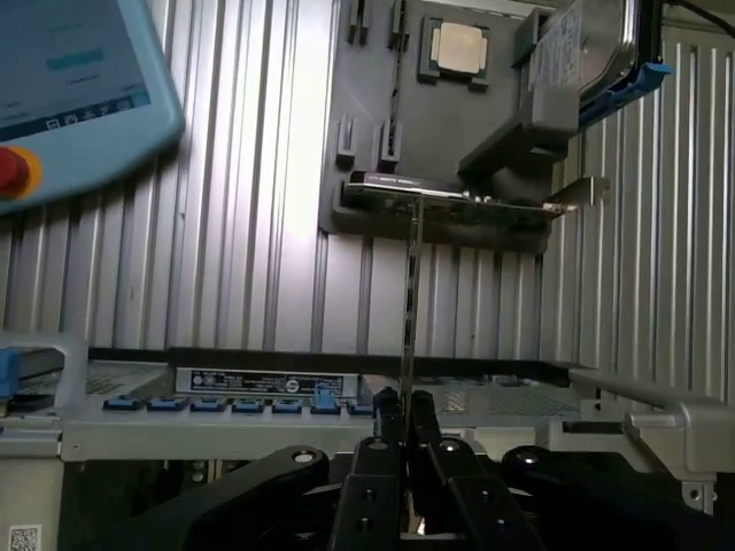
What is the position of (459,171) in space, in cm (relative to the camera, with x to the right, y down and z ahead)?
(8.1, -9.5, 39.2)

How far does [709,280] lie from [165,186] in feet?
1.676

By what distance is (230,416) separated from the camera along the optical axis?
22.0 cm

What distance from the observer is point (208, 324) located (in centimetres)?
36.7

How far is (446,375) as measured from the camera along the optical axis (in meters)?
0.376

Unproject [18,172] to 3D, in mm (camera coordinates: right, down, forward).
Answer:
(-243, -76, 313)

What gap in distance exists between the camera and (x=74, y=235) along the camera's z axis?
1.167 ft

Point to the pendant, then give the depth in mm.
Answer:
(68, 80), 329 mm

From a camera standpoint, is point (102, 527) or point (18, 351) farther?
point (102, 527)

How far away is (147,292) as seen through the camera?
0.361 metres

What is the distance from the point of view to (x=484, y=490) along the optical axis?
0.088 m

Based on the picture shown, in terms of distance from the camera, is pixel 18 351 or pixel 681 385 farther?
pixel 681 385

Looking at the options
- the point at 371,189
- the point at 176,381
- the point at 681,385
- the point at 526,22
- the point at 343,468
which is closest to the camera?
the point at 343,468

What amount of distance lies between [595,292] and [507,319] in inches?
3.59

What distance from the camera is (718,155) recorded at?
450 mm

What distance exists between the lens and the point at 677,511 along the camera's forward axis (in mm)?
81

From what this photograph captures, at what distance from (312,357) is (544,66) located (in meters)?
0.299

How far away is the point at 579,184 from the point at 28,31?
0.407 meters

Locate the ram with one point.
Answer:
(410,299)
